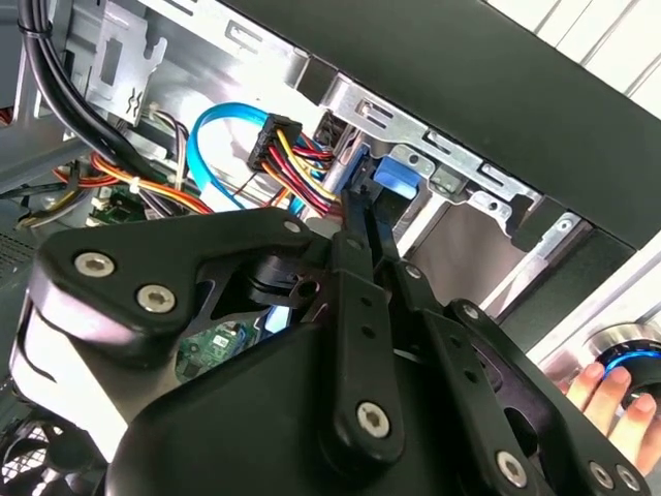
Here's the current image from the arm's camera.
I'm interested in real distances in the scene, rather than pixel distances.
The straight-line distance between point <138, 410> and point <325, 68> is 107 millimetres.
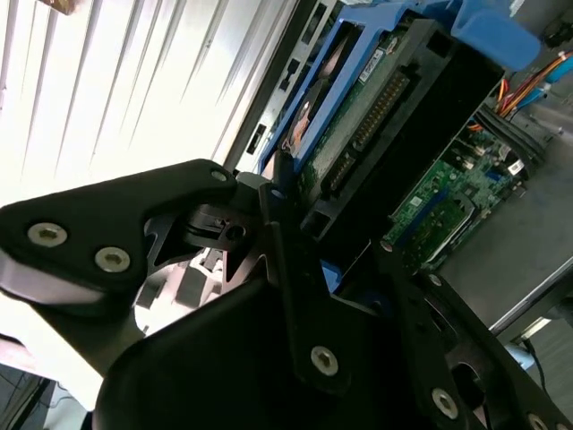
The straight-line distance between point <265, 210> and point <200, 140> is 375 millimetres.
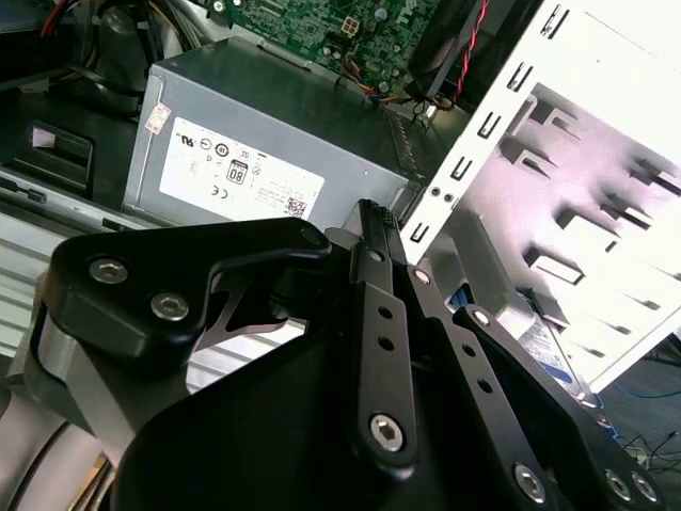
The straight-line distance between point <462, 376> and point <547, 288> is 392 millimetres.
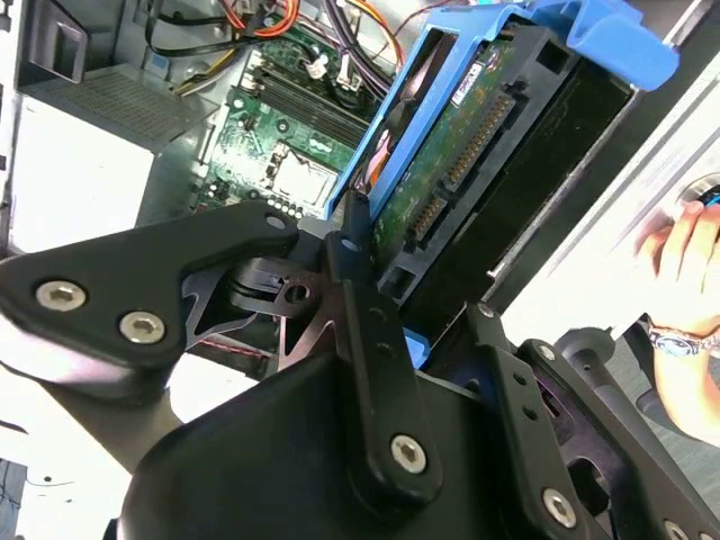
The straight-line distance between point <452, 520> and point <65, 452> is 58 millimetres.
